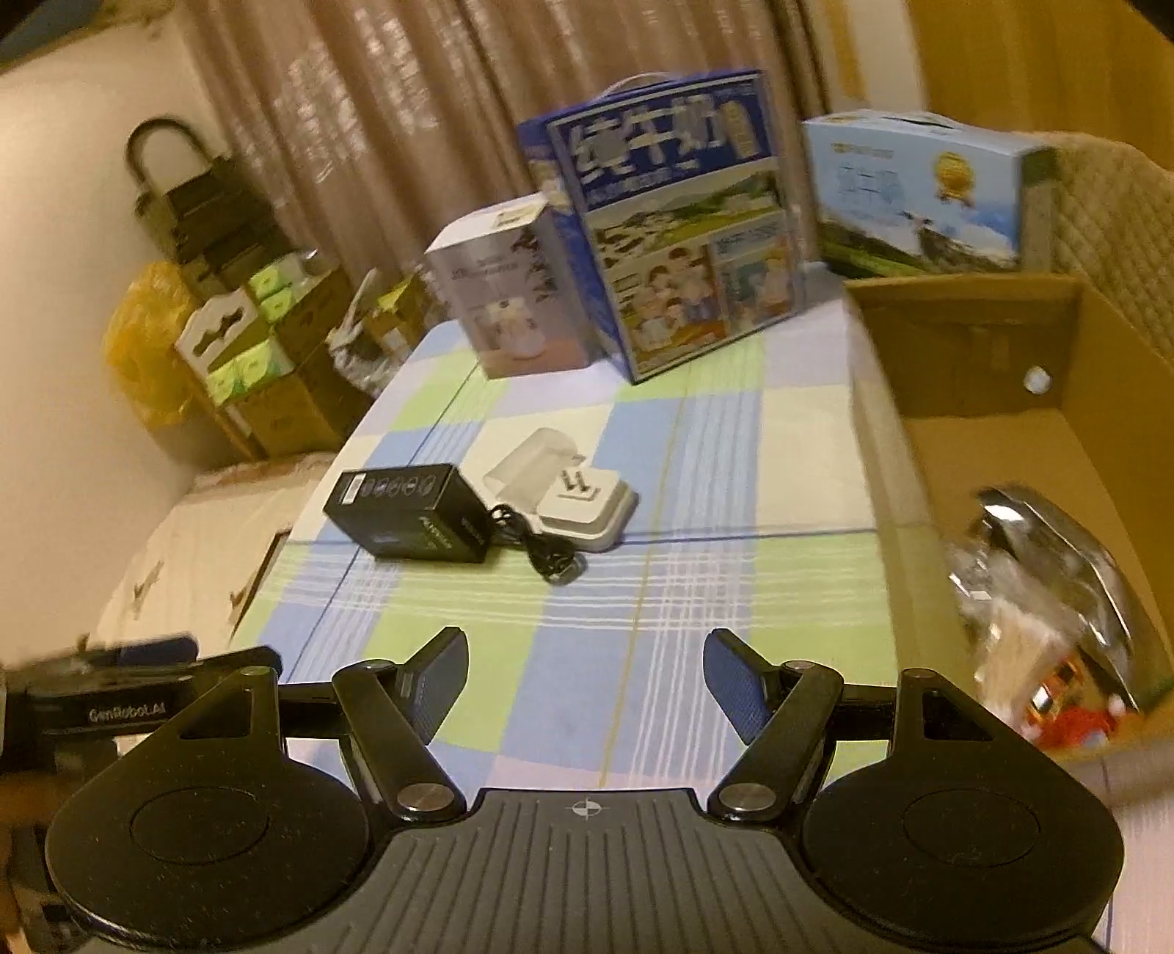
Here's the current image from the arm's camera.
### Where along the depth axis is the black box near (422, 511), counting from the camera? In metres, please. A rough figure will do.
0.39 meters

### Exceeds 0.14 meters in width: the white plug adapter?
no

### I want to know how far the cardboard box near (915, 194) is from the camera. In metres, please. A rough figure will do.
0.42 meters

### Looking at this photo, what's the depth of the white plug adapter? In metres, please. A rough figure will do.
0.41 meters

